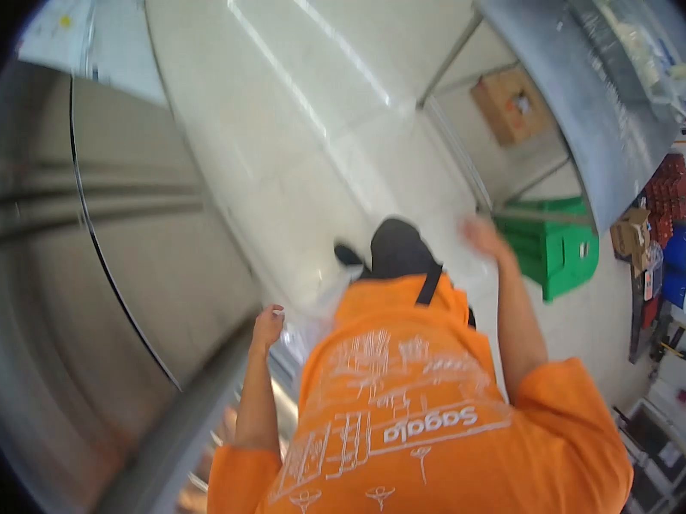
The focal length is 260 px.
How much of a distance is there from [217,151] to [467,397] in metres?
1.59

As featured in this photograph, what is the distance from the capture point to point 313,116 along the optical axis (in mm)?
1245

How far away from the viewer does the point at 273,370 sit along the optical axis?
1.18 metres

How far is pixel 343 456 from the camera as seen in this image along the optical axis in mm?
177

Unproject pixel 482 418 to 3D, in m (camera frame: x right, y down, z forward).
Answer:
(0.111, 0.132, 0.161)

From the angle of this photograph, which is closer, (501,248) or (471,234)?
(501,248)

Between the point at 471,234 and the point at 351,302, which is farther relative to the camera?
the point at 471,234

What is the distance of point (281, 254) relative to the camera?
1.34 m

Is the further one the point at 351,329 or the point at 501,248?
the point at 501,248

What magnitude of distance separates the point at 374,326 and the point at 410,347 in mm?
85

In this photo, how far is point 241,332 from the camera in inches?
37.62

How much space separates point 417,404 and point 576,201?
1066 mm

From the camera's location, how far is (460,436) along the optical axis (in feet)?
0.49

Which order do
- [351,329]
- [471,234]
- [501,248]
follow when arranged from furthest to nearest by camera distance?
1. [471,234]
2. [501,248]
3. [351,329]

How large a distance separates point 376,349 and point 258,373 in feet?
0.95

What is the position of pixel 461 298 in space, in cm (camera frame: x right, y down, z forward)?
(21.6, 7.6, 44.2)

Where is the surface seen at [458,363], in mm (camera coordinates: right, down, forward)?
(127, 119, 255)

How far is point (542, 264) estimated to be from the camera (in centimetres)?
80.8

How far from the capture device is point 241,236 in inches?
53.13

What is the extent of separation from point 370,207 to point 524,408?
3.724ft

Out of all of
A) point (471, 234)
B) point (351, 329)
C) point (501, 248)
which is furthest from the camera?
point (471, 234)

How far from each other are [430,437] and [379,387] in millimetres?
92

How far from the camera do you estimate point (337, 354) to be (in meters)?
0.35
